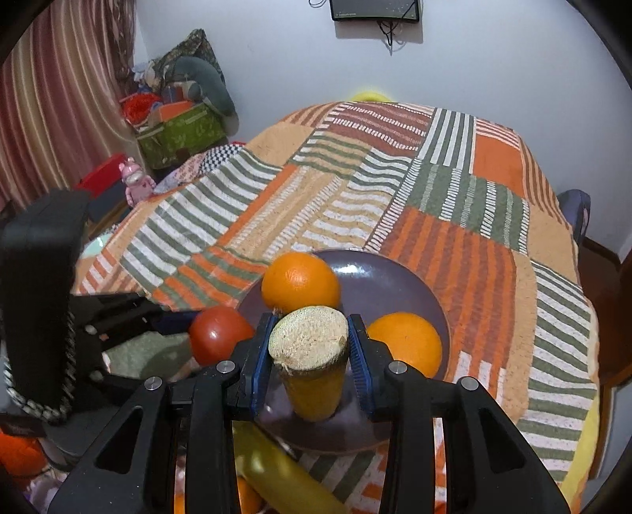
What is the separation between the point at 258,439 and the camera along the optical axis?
0.444ft

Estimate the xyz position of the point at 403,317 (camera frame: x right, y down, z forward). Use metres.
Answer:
(0.068, 0.040, 0.166)

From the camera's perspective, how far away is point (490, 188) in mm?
301

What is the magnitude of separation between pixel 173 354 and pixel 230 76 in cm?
161.5

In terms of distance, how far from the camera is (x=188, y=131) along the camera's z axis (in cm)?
117.7

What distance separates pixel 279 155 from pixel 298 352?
404 millimetres

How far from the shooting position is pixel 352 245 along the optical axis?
27.5 cm

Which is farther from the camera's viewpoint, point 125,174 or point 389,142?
point 125,174

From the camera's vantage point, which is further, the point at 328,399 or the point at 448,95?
the point at 448,95

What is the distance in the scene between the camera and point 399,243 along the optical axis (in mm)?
276

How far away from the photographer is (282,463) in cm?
12.2

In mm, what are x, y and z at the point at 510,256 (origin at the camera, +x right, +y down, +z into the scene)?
(263, -7, 237)

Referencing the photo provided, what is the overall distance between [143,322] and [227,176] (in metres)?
0.304

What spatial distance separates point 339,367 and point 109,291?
367 millimetres

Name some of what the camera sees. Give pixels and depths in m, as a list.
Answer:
- oranges [300,282]: 0.182 m
- tomato [219,334]: 0.141 m

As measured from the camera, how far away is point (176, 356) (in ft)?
0.676

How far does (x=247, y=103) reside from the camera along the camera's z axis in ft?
4.188

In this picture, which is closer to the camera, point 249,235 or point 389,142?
point 249,235
